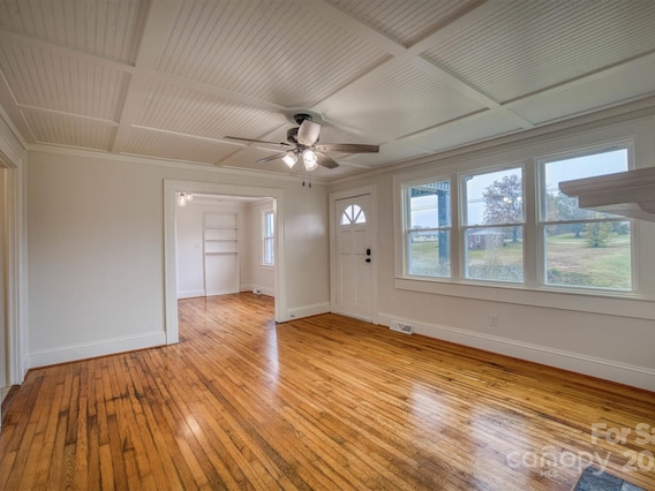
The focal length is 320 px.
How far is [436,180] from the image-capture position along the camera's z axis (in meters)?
4.18

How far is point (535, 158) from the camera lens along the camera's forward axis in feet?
10.5

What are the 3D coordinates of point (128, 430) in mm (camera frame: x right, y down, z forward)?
(-1418, 1325, 2342)

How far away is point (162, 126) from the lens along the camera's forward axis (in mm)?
3096

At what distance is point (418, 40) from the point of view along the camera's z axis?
1.82 metres

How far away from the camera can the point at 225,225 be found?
844cm

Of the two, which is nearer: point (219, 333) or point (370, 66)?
point (370, 66)

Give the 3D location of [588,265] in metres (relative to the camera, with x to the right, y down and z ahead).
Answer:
(2.49, 0.19, 2.91)

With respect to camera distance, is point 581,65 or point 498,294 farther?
point 498,294

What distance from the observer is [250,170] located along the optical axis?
487 centimetres

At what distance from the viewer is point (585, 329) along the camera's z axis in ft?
9.48

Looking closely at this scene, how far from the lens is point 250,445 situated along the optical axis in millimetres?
2115

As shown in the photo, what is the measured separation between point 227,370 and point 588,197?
3.40m

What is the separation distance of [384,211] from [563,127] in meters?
2.41

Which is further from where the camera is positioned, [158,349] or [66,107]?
[158,349]

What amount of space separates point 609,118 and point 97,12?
3806 millimetres

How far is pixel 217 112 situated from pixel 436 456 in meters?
3.05

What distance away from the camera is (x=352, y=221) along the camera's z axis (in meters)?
5.43

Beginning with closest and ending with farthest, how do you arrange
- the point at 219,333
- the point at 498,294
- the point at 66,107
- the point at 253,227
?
the point at 66,107, the point at 498,294, the point at 219,333, the point at 253,227

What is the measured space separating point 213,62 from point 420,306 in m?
3.65

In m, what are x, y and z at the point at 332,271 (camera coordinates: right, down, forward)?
(0.11, 0.47, 5.81)

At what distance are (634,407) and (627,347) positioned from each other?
55 centimetres

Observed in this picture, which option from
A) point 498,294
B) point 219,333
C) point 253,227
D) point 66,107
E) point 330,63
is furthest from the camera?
point 253,227
